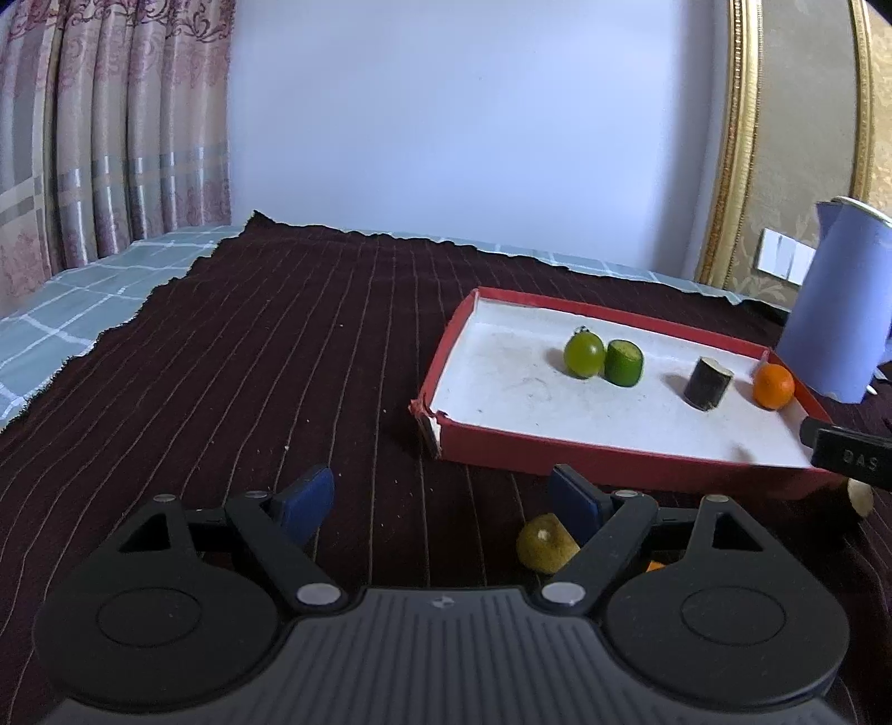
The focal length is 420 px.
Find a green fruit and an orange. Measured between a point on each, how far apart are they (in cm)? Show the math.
Green fruit: at (583, 353), depth: about 29.9 cm
Orange: at (772, 381), depth: about 27.9 cm
Difference across the image: about 18.4 cm
Depth difference = 29.9 - 27.9 = 2.0 cm
Straight-line distance = sqrt(difference across the image^2 + depth difference^2) = sqrt(18.4^2 + 2.0^2) = 18.5 cm
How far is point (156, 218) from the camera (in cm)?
77.8
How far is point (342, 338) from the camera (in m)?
0.332
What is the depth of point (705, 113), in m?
0.626
